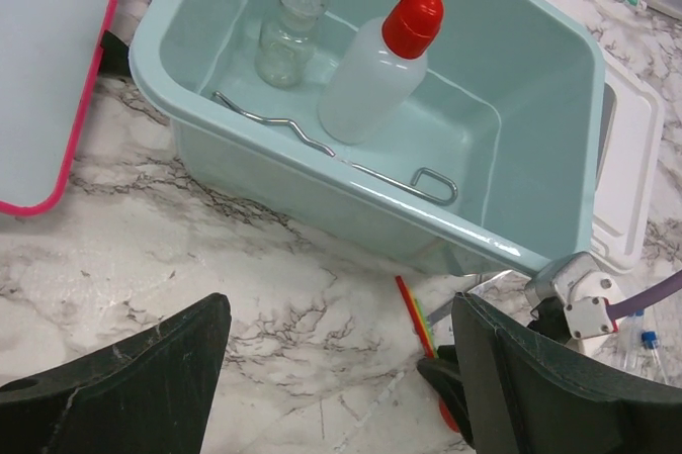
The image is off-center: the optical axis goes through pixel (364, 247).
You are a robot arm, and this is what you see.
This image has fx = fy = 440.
Query: Using camera axes x right, y down, z forward, what displacement in cm would take the gripper's fingertips to the lid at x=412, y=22?
Result: (3.8, -16.3, 12.9)
Query: how far away is the bottle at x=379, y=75 from the gripper's fingertips in x, y and z? use cm and camera axes x right, y down, z forward, measuring from the fingertips.
Result: (1.8, -14.2, 16.3)
